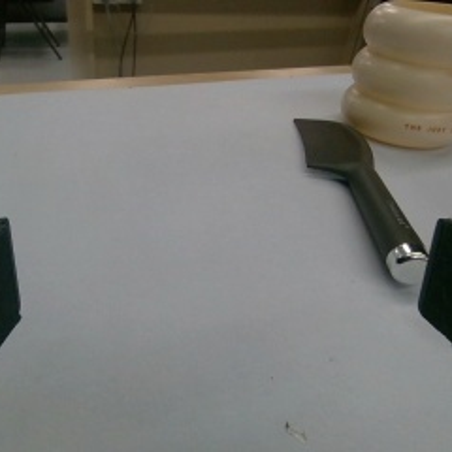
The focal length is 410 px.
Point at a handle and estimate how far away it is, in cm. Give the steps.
Pixel: (398, 242)
Endpoints: (371, 235), (403, 215)
Span in the image = √((403 − 371)² + (235 − 215)²) = 38 px
Physical span ≈ 2.0 cm
Distance = focal length × physical span / span in the image = 410 × 2.0 / 38 = 21.6 cm
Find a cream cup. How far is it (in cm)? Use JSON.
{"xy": [439, 34], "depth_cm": 28.6}
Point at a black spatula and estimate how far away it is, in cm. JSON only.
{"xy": [338, 145], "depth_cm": 31.7}
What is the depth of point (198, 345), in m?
0.170
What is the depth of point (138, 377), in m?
0.157
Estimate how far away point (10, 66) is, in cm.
280.2
